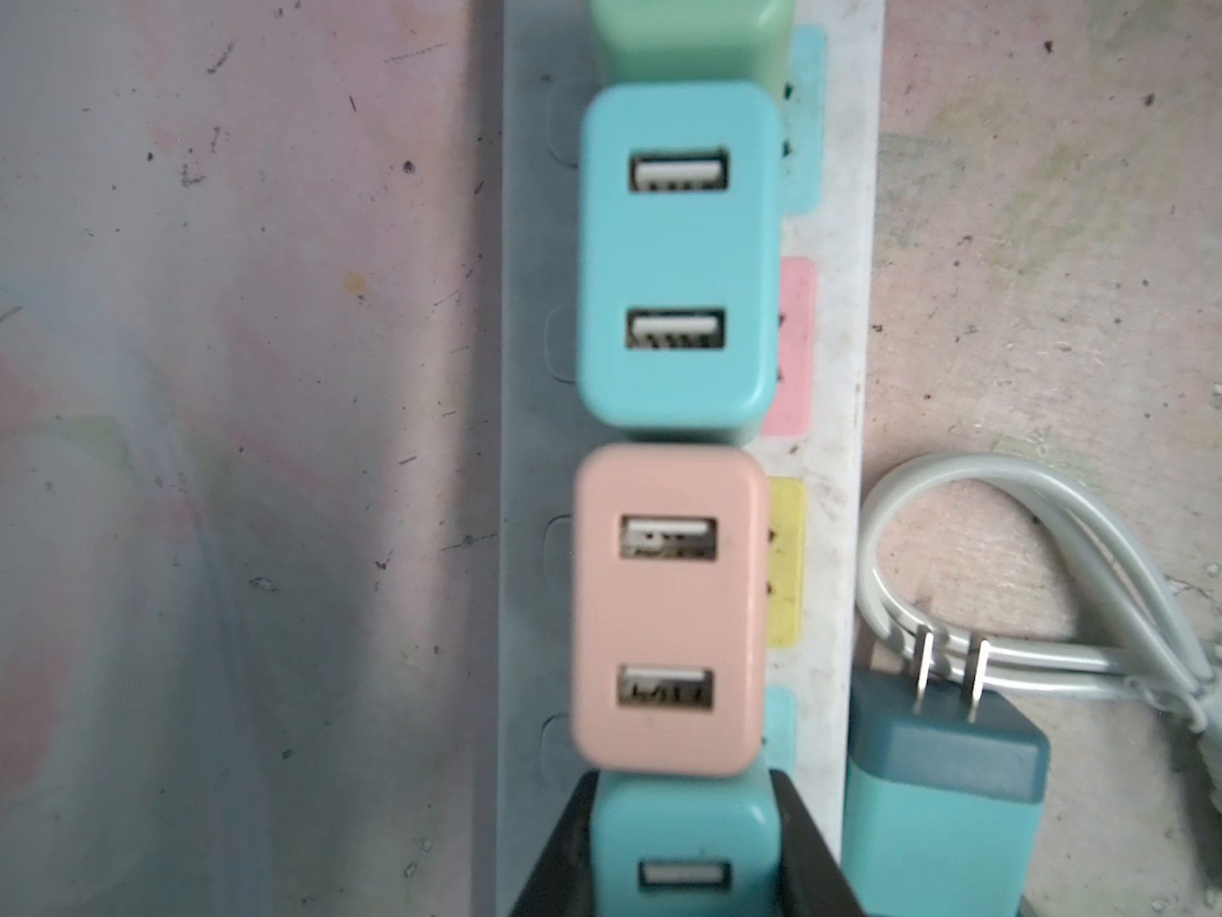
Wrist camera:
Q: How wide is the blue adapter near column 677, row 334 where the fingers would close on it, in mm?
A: about 25 mm
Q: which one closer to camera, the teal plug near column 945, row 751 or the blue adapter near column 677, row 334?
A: the blue adapter
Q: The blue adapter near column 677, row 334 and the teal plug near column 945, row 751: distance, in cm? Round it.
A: about 10 cm
